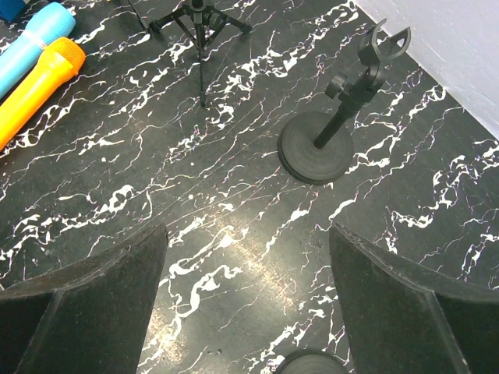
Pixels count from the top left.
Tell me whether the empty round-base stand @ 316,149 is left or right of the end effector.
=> right
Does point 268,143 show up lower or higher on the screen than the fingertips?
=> higher
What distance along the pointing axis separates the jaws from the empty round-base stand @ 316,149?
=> 25.8 centimetres
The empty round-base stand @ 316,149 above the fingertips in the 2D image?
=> yes
